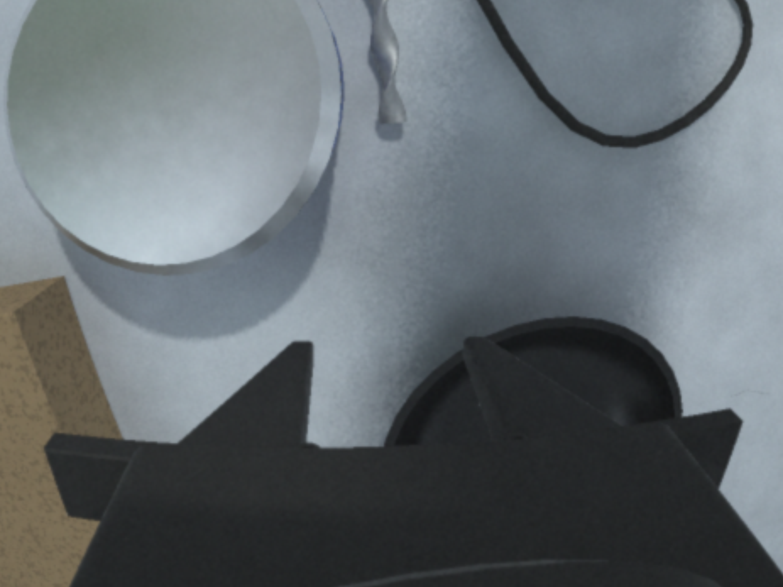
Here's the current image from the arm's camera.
How far is the point at (137,423) in front of your fingers, counting only the direction they point in cm? 2.5
How far is the point at (352,46) in front of your fingers, counting only the direction they point in cm? 2.6
my fingertips and the can: how far apart in cm? 8.2
